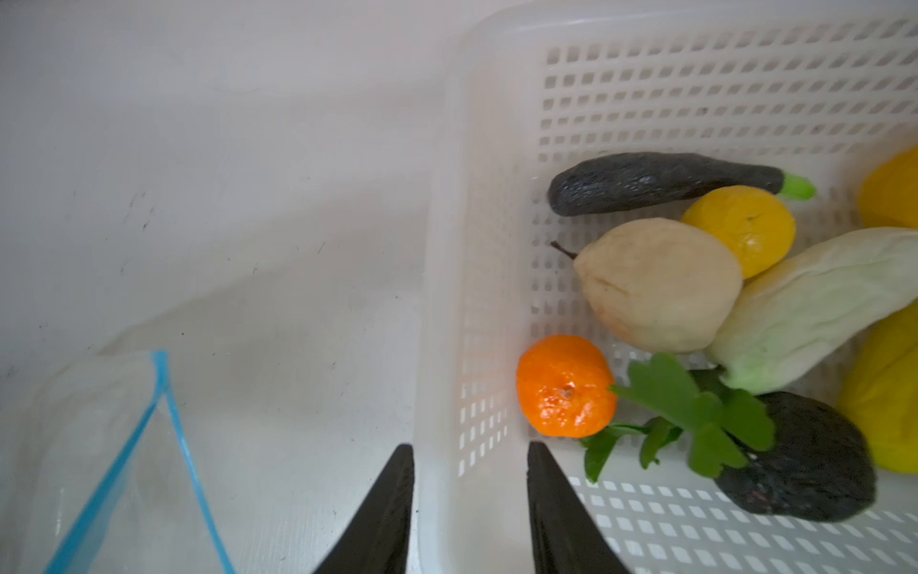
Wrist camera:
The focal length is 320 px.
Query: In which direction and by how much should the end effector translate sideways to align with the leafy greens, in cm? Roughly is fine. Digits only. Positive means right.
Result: +9
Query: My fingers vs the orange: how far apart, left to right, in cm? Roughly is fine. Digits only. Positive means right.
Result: +5
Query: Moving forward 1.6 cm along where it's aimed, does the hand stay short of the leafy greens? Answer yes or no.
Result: yes
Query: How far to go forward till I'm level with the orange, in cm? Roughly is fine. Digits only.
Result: 8
